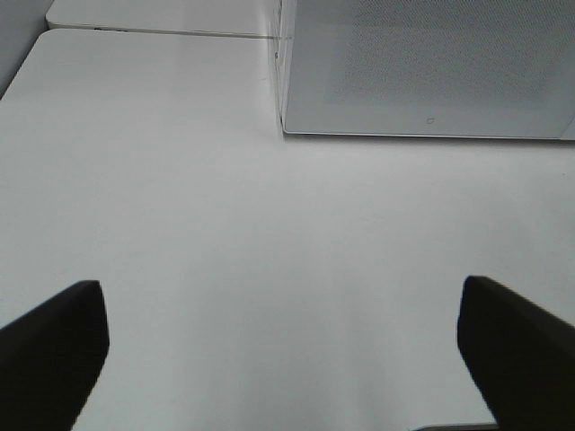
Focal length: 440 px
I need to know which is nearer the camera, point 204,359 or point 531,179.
point 204,359
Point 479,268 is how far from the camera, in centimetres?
44.0 cm
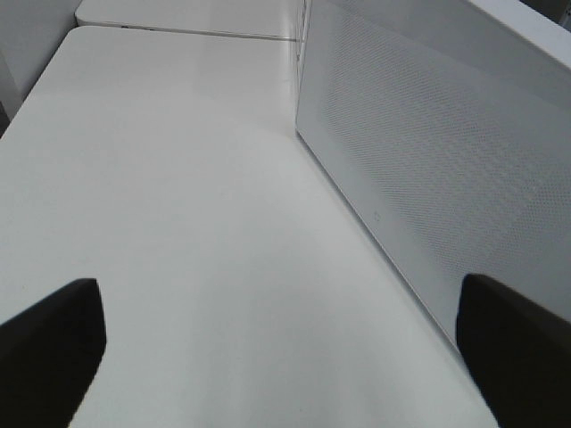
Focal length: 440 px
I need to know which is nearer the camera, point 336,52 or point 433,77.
point 433,77
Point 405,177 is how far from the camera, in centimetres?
36.3 cm
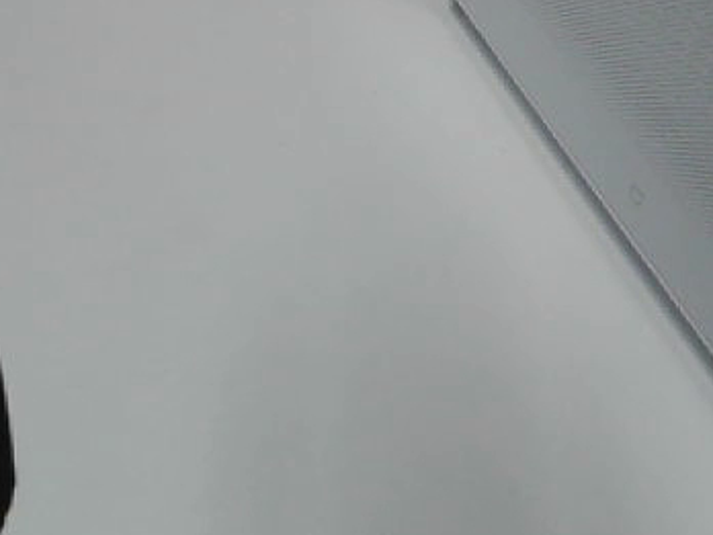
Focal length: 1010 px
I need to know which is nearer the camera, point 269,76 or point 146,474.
point 146,474
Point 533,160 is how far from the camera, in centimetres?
45.4 cm
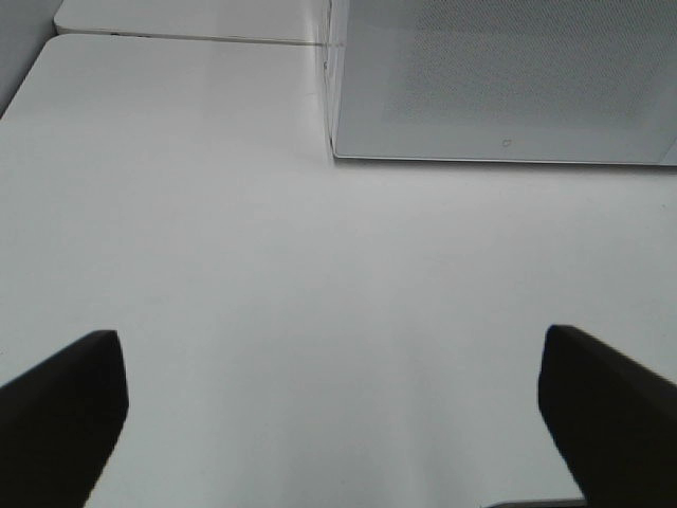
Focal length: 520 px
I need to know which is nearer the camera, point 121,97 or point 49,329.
point 49,329
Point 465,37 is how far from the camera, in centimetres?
43.8 cm
